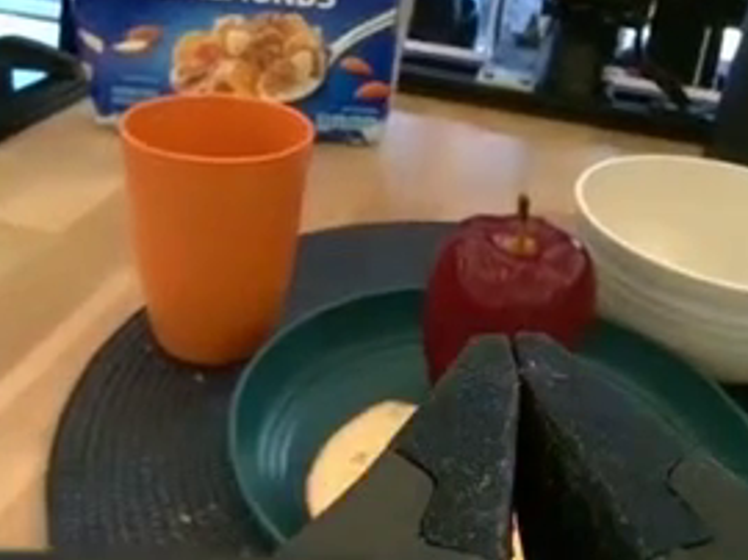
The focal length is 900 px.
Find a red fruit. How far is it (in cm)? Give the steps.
Pixel: (513, 284)
Opposite edges: (425, 302), (589, 262)
Span in pixels = sqrt((589 - 425)^2 + (302 - 262)^2) = 169 px
Real span ≈ 6.7 cm
Depth = focal length * real span / span in pixels = 900 * 6.7 / 169 = 35.7 cm
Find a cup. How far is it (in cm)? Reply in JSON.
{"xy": [236, 178], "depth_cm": 35.1}
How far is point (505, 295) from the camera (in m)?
0.34
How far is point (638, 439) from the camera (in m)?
0.08
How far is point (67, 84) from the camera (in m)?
0.67
